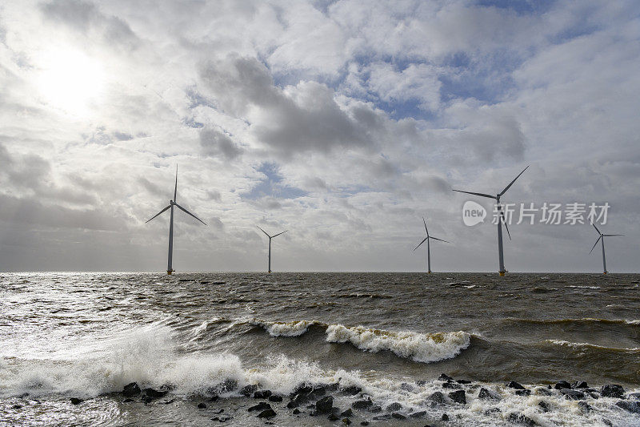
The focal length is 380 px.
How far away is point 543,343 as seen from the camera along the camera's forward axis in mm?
18266

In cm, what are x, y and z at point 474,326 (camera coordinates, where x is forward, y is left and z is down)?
(2281, -937, 682)

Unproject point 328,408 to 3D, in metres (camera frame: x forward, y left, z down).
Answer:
(10.64, -0.24, 5.51)

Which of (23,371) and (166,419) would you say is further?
(23,371)

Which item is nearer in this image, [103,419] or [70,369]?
[103,419]

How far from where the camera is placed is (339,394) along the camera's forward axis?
12078 millimetres

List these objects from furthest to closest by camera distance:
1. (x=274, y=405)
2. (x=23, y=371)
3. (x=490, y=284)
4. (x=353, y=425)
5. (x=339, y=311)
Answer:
(x=490, y=284) > (x=339, y=311) > (x=23, y=371) > (x=274, y=405) > (x=353, y=425)

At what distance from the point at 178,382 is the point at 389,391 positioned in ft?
24.9

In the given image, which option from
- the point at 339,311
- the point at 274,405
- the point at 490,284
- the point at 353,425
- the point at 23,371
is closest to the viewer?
the point at 353,425

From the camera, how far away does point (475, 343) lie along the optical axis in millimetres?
18094

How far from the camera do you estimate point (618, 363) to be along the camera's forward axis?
606 inches

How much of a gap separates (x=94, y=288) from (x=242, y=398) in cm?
7343

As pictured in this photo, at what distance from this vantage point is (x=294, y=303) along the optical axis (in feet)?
122

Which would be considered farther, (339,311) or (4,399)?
(339,311)

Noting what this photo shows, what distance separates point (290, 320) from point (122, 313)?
1636 centimetres

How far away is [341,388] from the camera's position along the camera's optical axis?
493 inches

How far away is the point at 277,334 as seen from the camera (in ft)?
71.7

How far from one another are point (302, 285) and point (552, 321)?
50.6 m

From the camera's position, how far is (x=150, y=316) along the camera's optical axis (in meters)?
30.5

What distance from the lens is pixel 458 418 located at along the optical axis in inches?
390

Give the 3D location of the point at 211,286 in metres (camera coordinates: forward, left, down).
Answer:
(75.00, 21.56, 14.48)

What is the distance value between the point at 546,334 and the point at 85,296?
176 ft

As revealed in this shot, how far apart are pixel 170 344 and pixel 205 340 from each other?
1820 mm
